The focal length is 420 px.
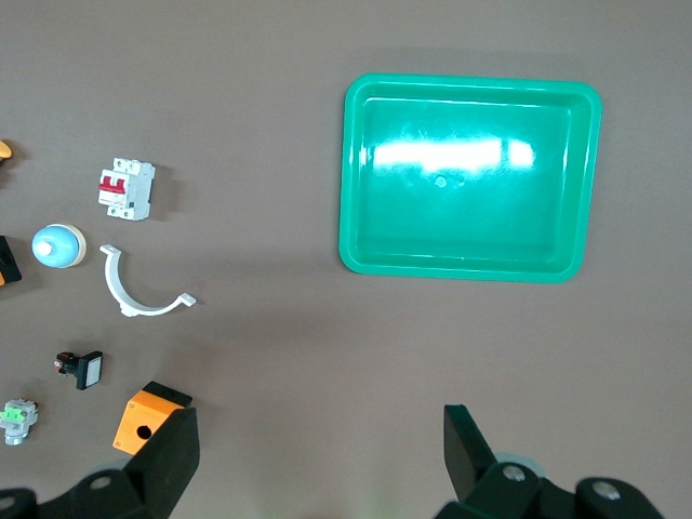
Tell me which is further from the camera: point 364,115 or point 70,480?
point 70,480

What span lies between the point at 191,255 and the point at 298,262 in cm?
15.7

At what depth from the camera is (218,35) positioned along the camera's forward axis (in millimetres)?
561

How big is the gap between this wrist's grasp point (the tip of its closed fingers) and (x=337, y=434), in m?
0.525

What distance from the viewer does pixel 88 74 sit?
22.55 inches

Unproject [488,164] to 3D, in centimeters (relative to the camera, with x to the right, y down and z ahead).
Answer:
(19.3, -13.3, 57.7)

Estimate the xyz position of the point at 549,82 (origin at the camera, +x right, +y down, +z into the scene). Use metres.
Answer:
(0.259, -0.230, 0.534)

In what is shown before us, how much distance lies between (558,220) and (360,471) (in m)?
0.482

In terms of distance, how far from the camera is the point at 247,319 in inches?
24.46

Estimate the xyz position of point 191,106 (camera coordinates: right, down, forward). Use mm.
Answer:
(-217, -214, 576)

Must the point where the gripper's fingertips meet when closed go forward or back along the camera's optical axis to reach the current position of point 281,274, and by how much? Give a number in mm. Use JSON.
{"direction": "forward", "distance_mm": 445}

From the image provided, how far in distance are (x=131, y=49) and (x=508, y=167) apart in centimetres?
54.2

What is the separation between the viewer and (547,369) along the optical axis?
2.033ft

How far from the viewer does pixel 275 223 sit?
59.8 centimetres

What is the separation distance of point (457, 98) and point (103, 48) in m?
0.489

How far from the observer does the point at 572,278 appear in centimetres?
59.7

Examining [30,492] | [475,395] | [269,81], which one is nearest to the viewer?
[30,492]

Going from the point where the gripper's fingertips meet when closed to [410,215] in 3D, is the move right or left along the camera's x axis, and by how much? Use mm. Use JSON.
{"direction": "right", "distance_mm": 98}

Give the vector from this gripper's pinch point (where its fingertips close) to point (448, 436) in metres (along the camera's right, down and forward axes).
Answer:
(0.044, -0.001, -0.025)

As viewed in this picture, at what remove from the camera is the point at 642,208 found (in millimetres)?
579

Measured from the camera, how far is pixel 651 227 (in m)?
0.583

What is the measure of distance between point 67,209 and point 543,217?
0.683 meters

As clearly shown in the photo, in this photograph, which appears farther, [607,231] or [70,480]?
[70,480]

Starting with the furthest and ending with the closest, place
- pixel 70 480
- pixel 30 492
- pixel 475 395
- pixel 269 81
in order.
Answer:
pixel 70 480 > pixel 475 395 > pixel 269 81 > pixel 30 492

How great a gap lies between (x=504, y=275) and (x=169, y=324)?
0.492 meters

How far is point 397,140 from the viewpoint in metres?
0.575

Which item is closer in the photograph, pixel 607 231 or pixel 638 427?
pixel 607 231
